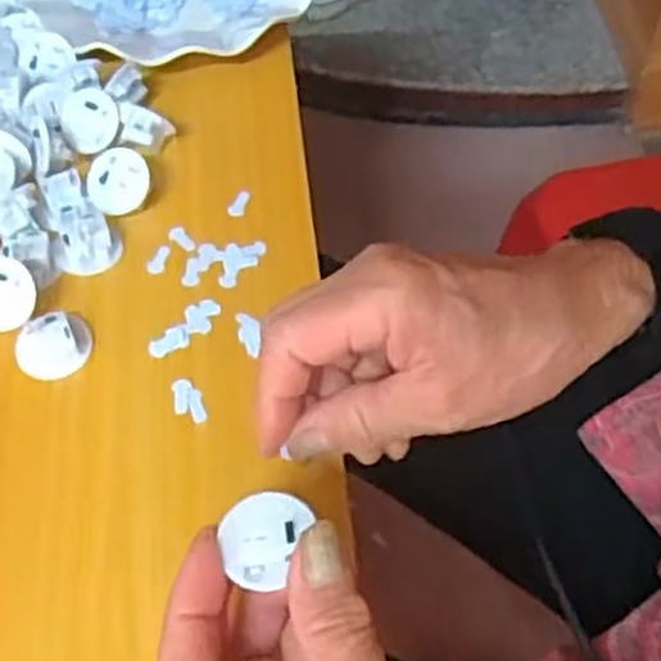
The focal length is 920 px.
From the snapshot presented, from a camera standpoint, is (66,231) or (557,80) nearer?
(66,231)

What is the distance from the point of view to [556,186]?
0.81 m

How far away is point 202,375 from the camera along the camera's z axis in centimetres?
41.8

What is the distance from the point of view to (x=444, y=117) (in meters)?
1.20

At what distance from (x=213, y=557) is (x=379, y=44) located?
1.00 metres

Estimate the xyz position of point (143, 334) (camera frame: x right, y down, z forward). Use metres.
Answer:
(-0.086, 0.002, 0.427)

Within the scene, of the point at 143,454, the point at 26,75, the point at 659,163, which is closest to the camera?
the point at 143,454

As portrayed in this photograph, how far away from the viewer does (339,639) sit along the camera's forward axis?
0.901ft

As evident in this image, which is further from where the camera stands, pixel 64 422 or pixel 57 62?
pixel 57 62

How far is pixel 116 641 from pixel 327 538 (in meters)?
0.12

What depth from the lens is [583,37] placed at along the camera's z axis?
1.19 m

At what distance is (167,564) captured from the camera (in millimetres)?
371

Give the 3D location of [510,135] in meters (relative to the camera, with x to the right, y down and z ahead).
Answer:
(0.238, -0.259, 1.217)

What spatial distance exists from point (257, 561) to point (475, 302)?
0.364 feet

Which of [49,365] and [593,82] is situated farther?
[593,82]

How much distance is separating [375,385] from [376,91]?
0.89m

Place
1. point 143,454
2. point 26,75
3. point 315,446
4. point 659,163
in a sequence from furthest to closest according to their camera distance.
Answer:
point 659,163 > point 26,75 > point 143,454 > point 315,446

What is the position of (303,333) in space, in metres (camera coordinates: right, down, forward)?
(-0.009, 0.001, 0.316)

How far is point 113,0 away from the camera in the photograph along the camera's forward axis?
0.54 metres

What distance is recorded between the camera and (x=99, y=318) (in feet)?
1.40

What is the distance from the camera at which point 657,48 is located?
3.560 ft

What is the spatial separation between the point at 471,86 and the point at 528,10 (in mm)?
171

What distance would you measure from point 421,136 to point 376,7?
0.18 meters
